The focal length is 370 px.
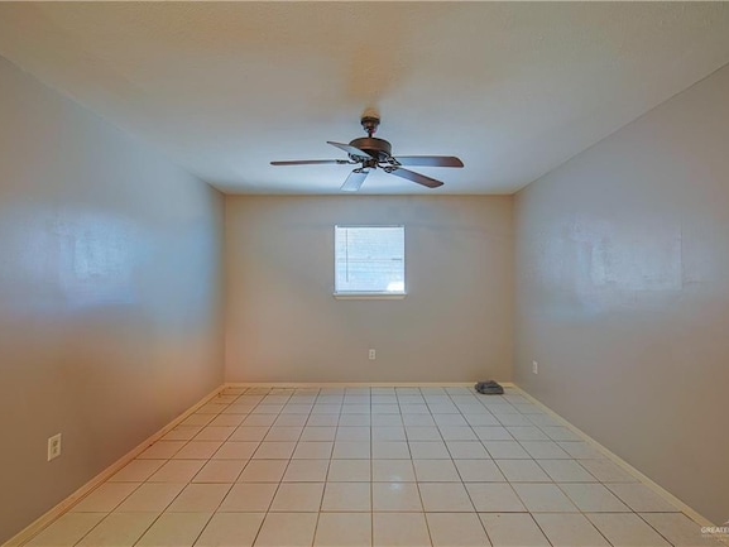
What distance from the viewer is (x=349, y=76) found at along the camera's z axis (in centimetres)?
180

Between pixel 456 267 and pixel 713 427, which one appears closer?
pixel 713 427

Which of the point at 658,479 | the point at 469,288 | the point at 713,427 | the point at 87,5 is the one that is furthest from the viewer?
the point at 469,288

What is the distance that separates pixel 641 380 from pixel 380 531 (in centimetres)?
179

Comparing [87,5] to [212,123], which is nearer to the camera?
[87,5]

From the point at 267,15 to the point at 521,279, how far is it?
3565 mm

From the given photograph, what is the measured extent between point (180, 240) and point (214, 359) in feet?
4.66

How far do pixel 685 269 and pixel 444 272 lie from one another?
2.53 meters

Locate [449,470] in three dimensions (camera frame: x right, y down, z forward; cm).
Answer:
(55, 129, 238)

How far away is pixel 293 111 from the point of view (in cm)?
218

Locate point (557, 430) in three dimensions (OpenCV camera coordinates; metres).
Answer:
(1.60, 1.29, 3.00)

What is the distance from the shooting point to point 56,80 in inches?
73.1

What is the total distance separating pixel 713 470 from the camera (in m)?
1.77

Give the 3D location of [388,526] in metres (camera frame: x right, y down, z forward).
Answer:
(0.12, 1.28, 1.85)

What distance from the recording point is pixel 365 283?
439cm

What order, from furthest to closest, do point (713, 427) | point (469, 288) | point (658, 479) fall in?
1. point (469, 288)
2. point (658, 479)
3. point (713, 427)

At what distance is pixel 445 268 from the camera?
4331 millimetres

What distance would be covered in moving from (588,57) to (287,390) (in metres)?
3.92

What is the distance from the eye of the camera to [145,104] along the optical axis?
2.11 m

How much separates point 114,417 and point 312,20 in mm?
2581

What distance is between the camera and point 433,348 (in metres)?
4.31

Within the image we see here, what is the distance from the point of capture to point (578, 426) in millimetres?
2900
